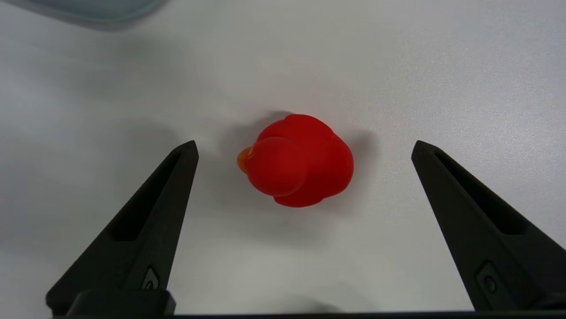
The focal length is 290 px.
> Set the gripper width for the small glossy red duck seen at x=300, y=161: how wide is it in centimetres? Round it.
5
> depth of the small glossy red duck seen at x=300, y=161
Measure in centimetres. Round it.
12
